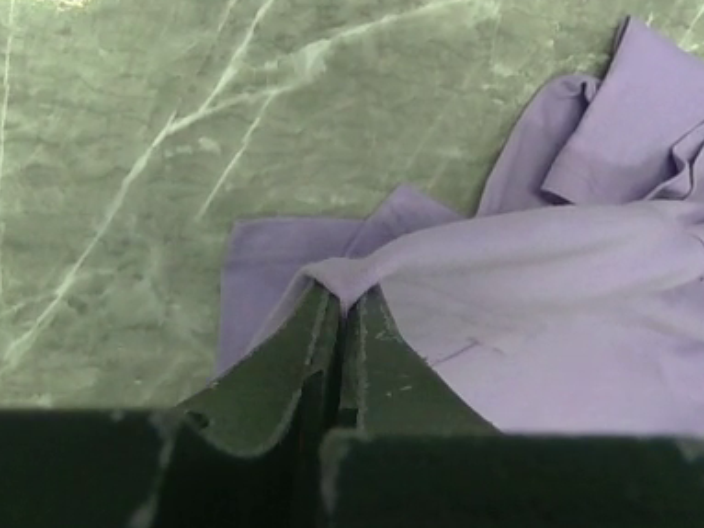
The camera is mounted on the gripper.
Next, the distance between the spot at (298, 396) and the spot at (517, 227). [mm]
Answer: 238 millimeters
How far away from the viewer does the spot at (320, 0) sit in mm?
Answer: 287 millimeters
Could you check which is nearer to the camera, the spot at (298, 396) or the spot at (618, 172)?
Answer: the spot at (298, 396)
Report the point-to-point distance between the spot at (320, 0) and the spot at (416, 201). [mm]
Answer: 96 millimeters
How distant is the spot at (618, 172) from the spot at (295, 229) in mm?
Answer: 169 millimeters
How far is the spot at (278, 124) from where the picture was taken in mm?
Answer: 293 millimeters
depth of the spot at (295, 229)
[mm]
Answer: 304 millimeters
